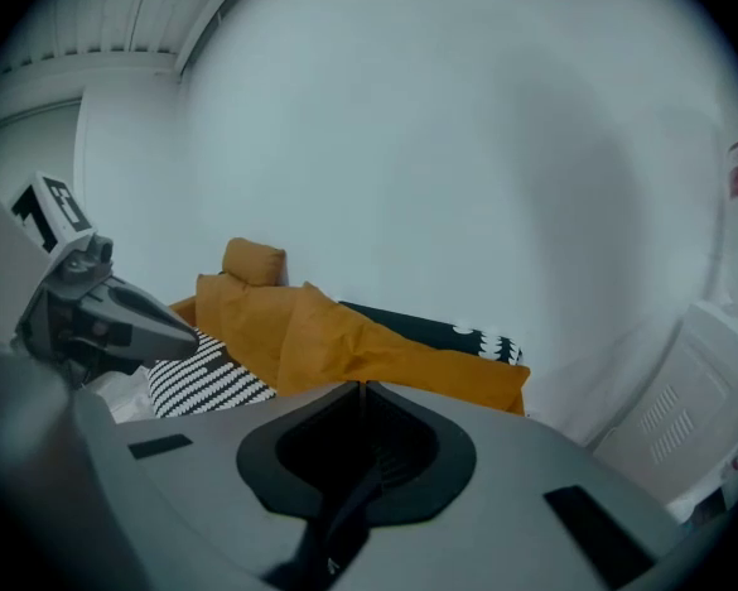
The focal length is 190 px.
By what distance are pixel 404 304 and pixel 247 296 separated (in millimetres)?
507

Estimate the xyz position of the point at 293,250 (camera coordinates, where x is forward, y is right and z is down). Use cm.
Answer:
(65.3, -27.5, -16.1)

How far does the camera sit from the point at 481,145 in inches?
11.07

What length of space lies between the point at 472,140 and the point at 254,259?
77.7cm

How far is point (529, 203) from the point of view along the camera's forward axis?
11.01 inches

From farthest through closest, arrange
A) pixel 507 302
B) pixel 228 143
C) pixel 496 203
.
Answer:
1. pixel 228 143
2. pixel 507 302
3. pixel 496 203

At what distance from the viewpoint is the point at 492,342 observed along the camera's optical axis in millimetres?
370

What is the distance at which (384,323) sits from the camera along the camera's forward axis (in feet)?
1.640

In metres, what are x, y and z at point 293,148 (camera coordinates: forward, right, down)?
(0.497, -0.248, -0.475)

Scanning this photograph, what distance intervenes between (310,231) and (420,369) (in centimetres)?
50.9

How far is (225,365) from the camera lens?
2.224ft

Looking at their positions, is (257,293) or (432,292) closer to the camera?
(432,292)

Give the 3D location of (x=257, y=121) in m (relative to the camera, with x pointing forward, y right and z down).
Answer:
(0.526, -0.447, -0.686)

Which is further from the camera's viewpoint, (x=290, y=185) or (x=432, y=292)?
(x=290, y=185)

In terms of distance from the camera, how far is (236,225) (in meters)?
0.801

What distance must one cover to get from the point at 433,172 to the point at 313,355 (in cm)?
46.3

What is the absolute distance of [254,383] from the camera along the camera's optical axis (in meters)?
0.610

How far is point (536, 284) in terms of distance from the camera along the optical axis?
322 millimetres

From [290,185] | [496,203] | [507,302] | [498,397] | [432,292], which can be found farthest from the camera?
[290,185]

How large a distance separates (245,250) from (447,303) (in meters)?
0.775

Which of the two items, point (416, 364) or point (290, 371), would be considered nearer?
point (416, 364)

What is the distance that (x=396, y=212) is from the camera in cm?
42.8

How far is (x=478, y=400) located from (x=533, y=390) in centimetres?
29.5
